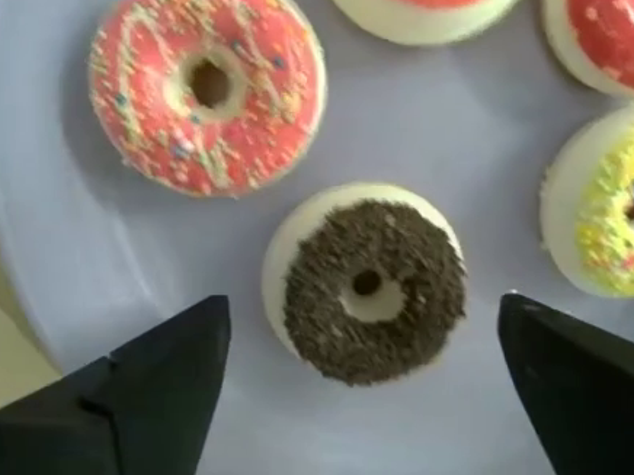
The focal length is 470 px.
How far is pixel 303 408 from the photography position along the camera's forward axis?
141 millimetres

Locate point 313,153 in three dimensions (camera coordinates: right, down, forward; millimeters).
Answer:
(-1, -22, 123)

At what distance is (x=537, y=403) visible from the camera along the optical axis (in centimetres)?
9.1

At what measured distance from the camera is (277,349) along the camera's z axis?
137 mm

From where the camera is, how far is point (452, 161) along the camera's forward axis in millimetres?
126

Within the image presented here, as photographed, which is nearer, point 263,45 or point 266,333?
point 263,45

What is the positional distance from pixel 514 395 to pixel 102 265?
12.5 centimetres

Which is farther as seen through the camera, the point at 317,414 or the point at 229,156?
the point at 317,414

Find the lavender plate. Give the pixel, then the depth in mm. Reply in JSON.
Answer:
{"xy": [73, 262], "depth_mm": 114}

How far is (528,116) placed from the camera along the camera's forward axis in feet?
0.403

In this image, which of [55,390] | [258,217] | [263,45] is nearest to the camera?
[55,390]

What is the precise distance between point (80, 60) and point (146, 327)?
0.223ft

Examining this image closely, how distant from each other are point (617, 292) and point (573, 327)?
4.1 cm

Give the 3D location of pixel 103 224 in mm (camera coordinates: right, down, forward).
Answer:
(-53, -3, 119)

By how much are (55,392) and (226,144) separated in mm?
60

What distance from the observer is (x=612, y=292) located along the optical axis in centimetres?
11.6

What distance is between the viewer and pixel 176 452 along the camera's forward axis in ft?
0.256

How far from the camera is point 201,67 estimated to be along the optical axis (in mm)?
107
